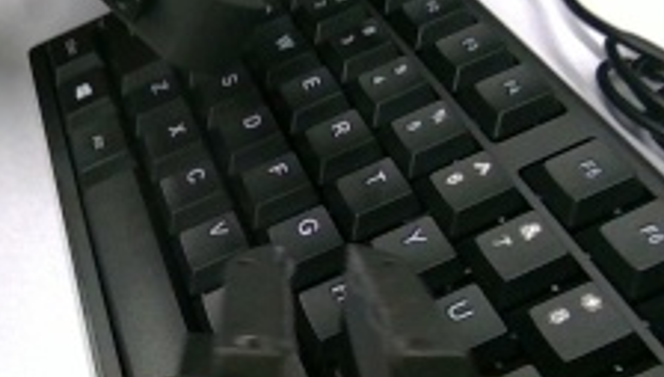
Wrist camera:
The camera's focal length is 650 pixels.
Find the distance between the surface at (413, 259) and the camera. Measure in inches.
5.4 inches

Compute the norm of the vector from the surface at (54, 185) to the surface at (413, 259). Measure in inches.
4.6 inches

need distance the surface at (383, 96) to the surface at (552, 354)
Measure in inches.
3.0 inches

The surface at (34, 40) is how far from the surface at (179, 280)? Measure in inches.
5.6 inches

Which has the larger depth value, the surface at (34, 40) or the surface at (650, 277)?
the surface at (34, 40)

For my depth test, please say which of the surface at (552, 354) and the surface at (179, 280) is the farther object.
the surface at (179, 280)

